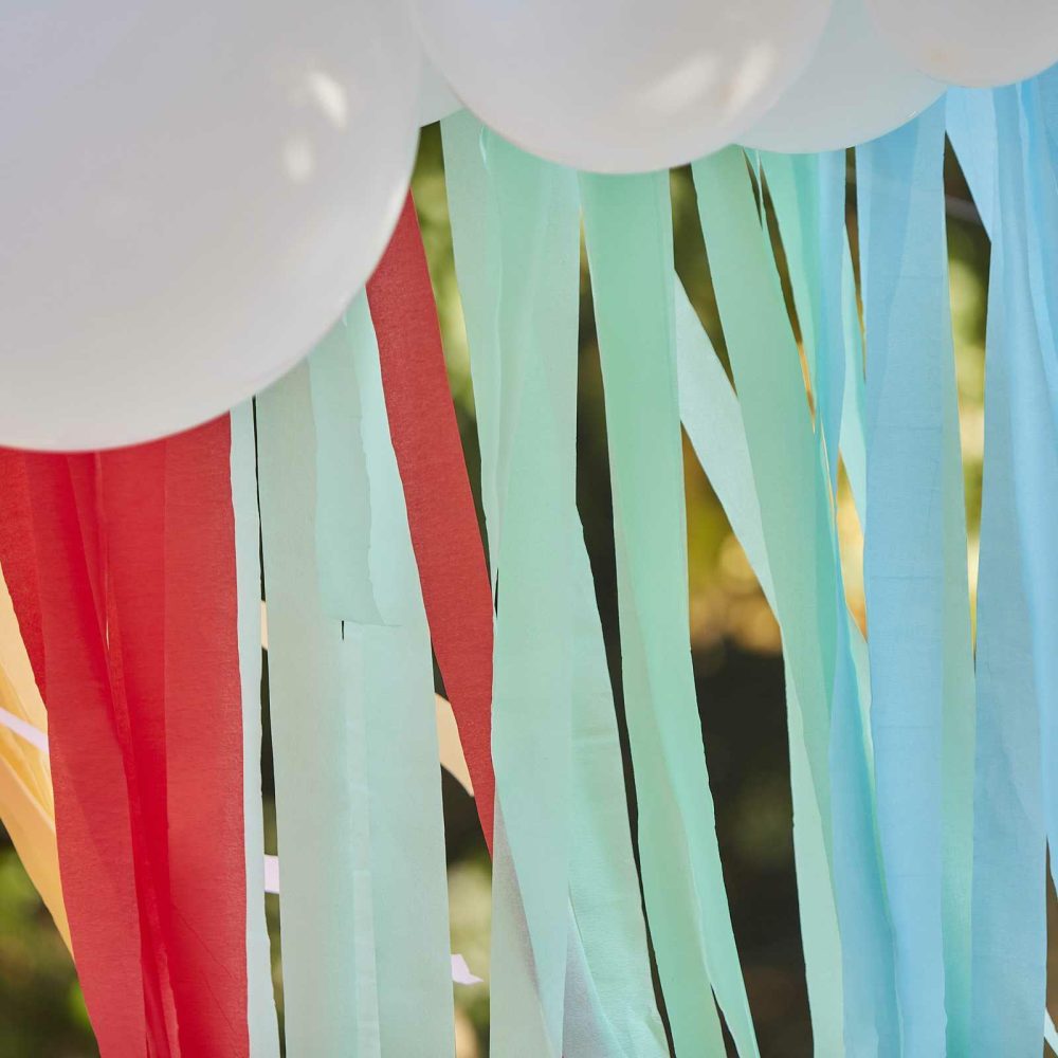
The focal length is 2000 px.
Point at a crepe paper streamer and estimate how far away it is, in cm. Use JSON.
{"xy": [310, 750], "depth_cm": 112.9}
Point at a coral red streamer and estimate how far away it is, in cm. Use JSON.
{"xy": [436, 496], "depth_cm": 113.1}
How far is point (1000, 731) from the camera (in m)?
1.13
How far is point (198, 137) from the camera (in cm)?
77.5
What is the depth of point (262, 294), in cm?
80.0
